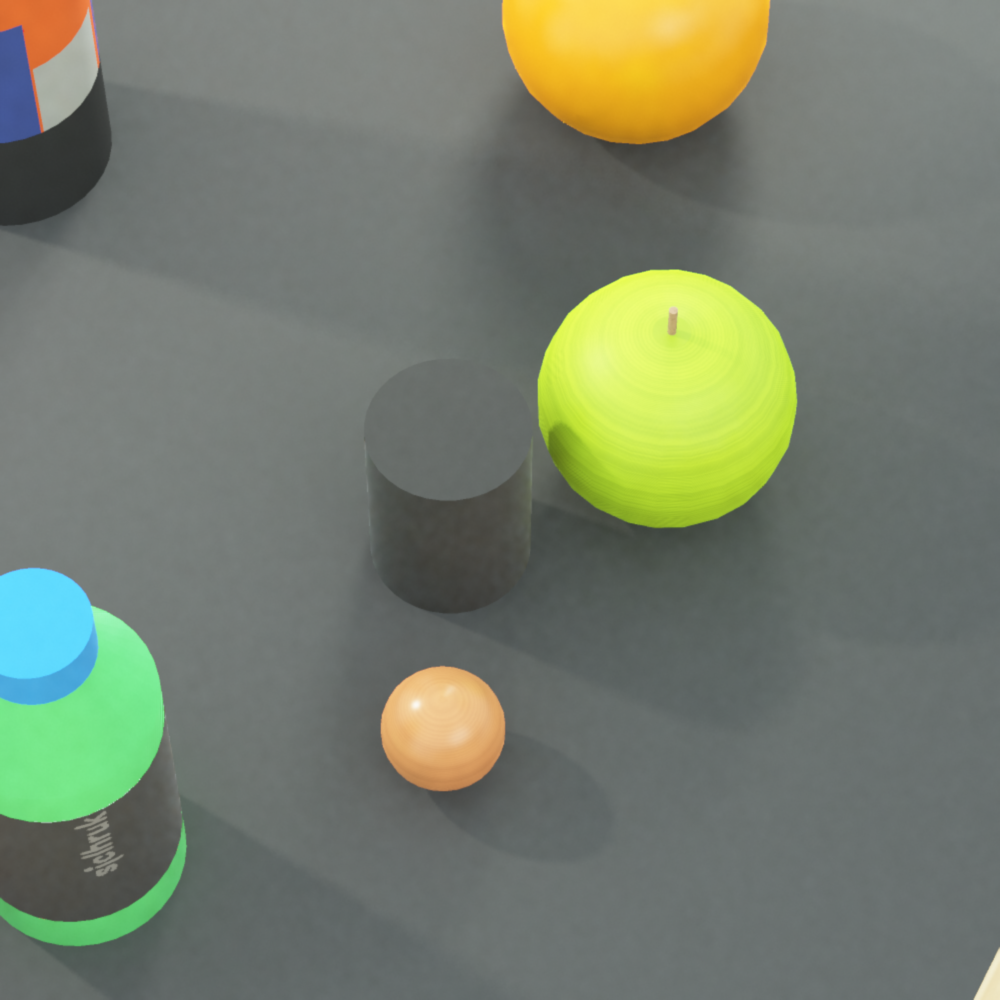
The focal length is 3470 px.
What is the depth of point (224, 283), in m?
1.021
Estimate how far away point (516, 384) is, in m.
1.003
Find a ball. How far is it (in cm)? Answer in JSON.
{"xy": [443, 728], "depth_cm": 90.8}
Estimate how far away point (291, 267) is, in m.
1.024
